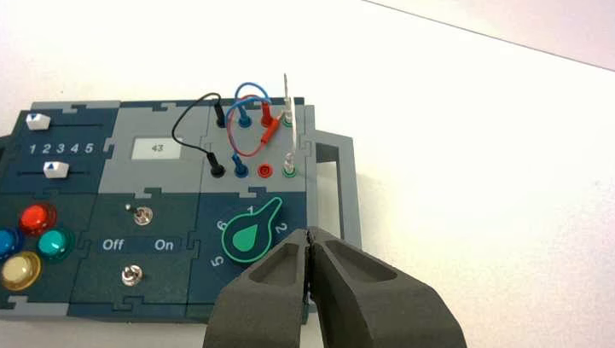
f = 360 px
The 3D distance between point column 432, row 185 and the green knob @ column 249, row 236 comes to 24.4 cm.
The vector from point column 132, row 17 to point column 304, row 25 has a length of 27.3 cm.
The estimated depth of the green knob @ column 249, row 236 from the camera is 29.3 cm.
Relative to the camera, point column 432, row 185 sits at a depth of 43.7 cm.
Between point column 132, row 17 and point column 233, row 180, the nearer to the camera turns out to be point column 233, row 180.
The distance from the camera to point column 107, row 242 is 31.0 cm.
